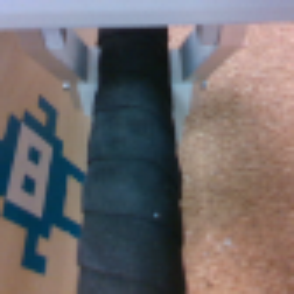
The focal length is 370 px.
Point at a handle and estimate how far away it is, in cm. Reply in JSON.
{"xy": [131, 176], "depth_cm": 11.0}
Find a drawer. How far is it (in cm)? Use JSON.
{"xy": [36, 106], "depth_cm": 15.2}
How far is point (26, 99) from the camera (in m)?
0.146
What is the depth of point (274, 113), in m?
0.277
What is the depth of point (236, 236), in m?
0.243
